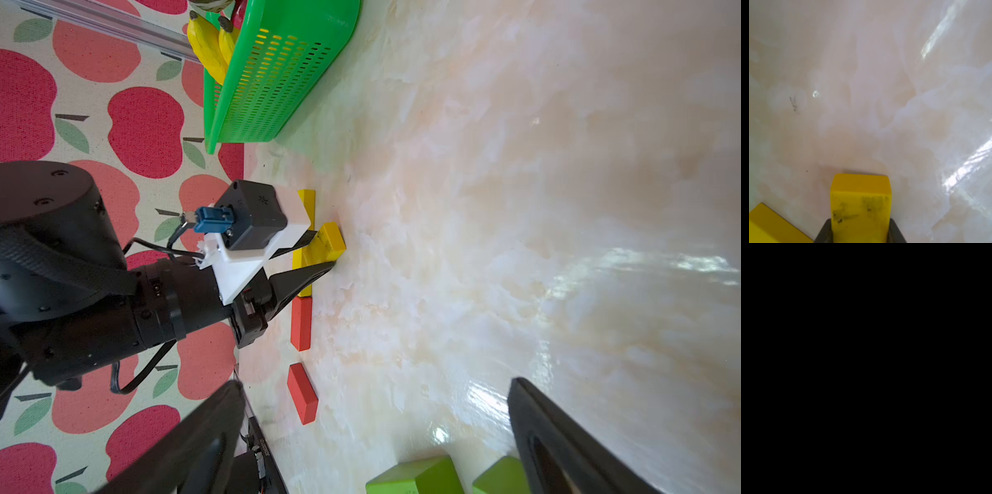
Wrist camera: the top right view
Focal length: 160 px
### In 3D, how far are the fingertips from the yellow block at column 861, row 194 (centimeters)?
3.1 cm.

